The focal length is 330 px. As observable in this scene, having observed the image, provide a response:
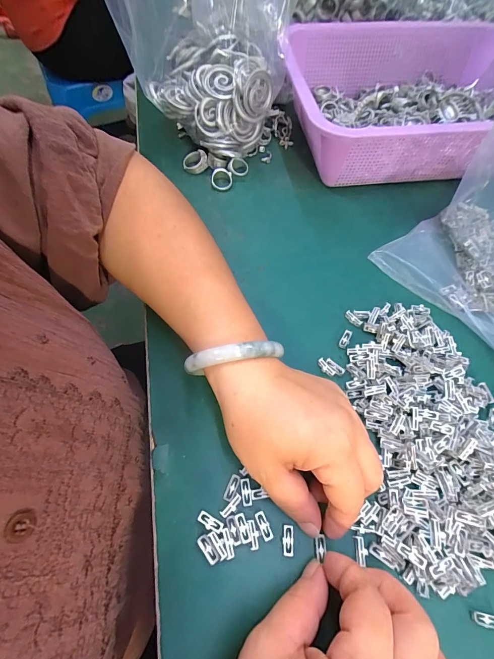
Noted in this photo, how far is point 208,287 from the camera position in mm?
221

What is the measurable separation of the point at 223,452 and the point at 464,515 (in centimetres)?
15.8

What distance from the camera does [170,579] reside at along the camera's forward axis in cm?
19.5

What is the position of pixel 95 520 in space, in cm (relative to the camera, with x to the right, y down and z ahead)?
(-8.8, 11.0, 18.8)

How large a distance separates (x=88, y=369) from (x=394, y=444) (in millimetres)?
214

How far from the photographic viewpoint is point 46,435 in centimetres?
17.5

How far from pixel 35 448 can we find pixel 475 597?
0.879 ft

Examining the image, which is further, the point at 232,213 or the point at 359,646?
the point at 232,213

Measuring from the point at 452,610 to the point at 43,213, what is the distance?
0.35m

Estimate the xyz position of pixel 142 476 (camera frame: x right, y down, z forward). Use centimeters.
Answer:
(-7.9, 11.1, 24.7)

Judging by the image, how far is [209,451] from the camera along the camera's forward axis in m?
0.23

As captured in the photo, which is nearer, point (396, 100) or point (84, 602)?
point (84, 602)

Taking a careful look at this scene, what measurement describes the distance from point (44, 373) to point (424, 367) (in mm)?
263

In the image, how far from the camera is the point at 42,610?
155 millimetres

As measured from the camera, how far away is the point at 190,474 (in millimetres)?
223

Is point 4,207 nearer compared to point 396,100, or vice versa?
point 4,207

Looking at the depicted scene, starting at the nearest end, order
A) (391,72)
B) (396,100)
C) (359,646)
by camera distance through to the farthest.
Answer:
(359,646) < (396,100) < (391,72)

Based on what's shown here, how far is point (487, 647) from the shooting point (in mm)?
186

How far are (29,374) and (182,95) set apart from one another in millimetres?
327

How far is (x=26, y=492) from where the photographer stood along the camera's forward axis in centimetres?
16.4

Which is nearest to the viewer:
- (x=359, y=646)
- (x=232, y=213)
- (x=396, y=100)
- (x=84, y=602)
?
(x=359, y=646)

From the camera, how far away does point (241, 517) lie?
0.683 ft

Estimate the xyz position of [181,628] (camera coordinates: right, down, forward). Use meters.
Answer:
(-0.037, 0.169, 0.185)
